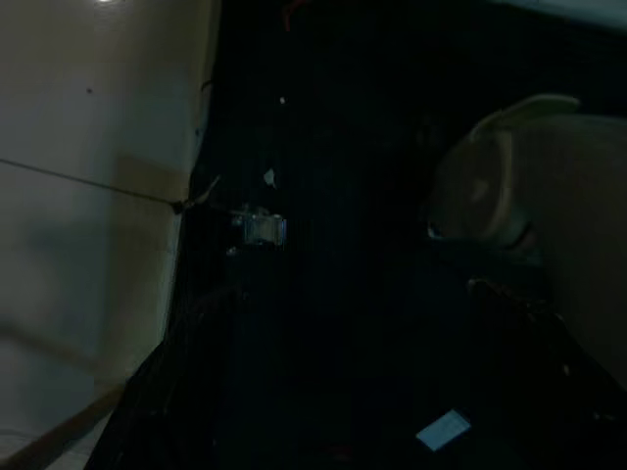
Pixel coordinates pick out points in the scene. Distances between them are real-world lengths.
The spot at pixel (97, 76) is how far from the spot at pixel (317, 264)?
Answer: about 452 millimeters
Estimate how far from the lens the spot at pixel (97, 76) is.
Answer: about 620 millimeters
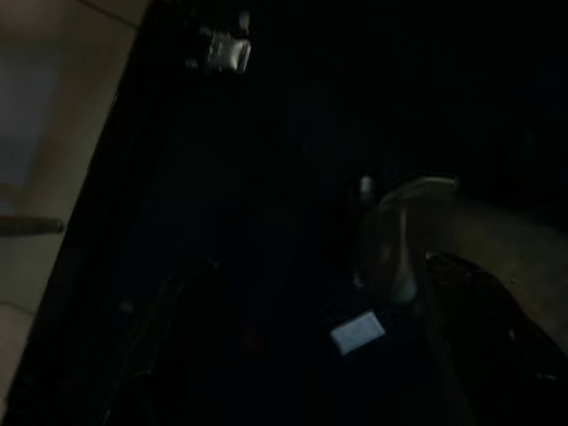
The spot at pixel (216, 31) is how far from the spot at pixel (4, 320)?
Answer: about 689 millimeters
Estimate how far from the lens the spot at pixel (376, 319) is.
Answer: about 669 millimeters
